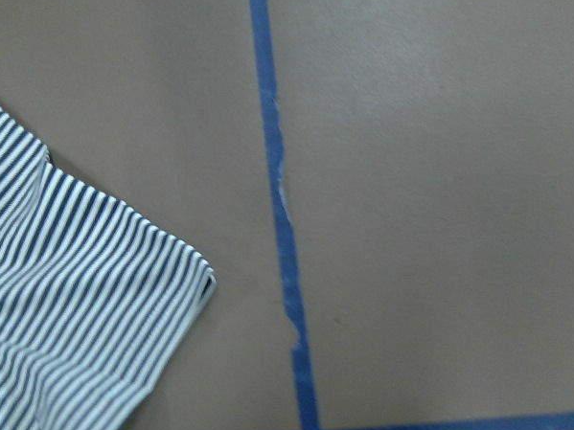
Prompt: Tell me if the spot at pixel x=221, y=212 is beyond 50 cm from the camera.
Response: No

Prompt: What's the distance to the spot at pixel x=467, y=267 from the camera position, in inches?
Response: Roughly 8.7 in

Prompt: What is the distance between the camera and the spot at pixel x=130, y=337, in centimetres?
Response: Roughly 24.1 cm

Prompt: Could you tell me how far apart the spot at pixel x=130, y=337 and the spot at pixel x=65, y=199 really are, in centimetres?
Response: Roughly 8.5 cm

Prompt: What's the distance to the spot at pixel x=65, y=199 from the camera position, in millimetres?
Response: Roughly 248 mm

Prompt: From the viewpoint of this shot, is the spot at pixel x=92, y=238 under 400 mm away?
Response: Yes

